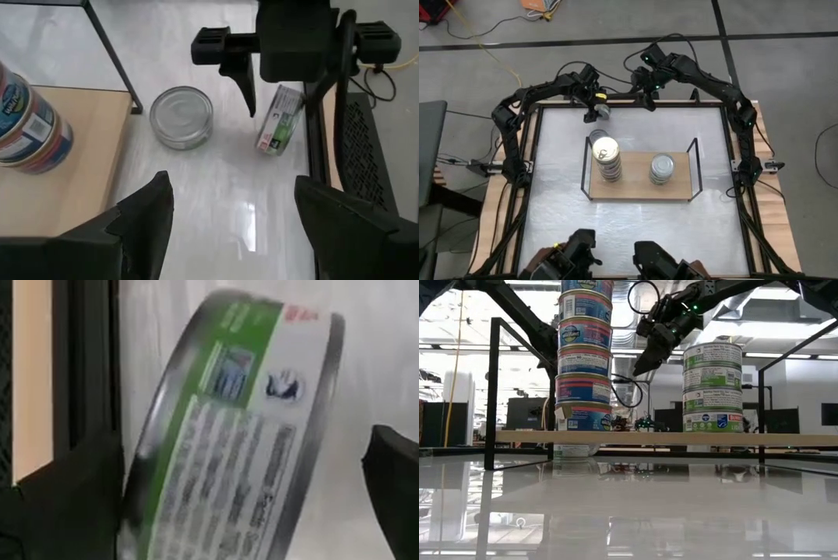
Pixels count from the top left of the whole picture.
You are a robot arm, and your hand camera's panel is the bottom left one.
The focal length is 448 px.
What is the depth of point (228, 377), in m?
0.089
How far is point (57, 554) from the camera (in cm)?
6.9
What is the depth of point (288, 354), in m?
0.090
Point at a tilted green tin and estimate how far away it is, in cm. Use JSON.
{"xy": [231, 460], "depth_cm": 8.6}
